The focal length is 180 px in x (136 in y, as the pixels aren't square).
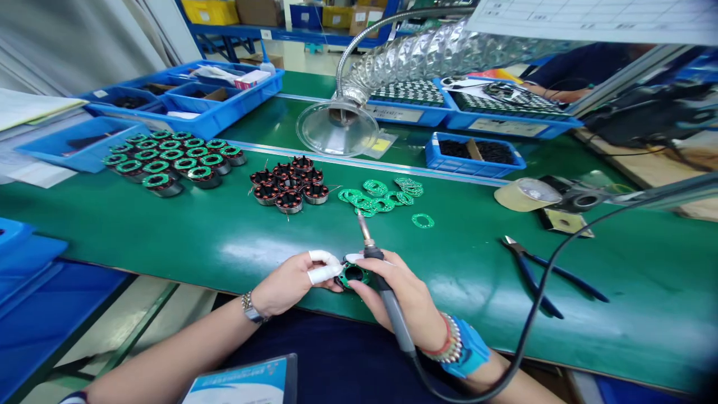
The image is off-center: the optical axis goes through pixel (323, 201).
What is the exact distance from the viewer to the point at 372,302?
0.19 m

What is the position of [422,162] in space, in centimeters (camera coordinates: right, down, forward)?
(28.7, -15.2, 51.3)

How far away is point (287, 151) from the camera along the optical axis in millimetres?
431

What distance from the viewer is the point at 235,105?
1.678ft

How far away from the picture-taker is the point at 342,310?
248 millimetres

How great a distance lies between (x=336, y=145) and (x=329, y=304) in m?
0.44

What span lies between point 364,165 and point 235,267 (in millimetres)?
397

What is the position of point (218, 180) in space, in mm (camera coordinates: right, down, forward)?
(-232, -63, 387)

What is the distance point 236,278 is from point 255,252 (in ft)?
0.18

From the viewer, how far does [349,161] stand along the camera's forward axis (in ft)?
1.47

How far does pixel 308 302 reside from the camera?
25.4cm

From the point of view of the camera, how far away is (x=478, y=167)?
44.1cm

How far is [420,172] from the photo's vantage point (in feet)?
1.48

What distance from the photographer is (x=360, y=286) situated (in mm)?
202

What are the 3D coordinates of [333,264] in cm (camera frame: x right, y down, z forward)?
(1.3, 11.1, 23.5)

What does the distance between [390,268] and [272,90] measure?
0.86 metres

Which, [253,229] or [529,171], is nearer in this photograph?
[253,229]

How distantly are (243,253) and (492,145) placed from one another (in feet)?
2.19

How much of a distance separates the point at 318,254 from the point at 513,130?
0.82m
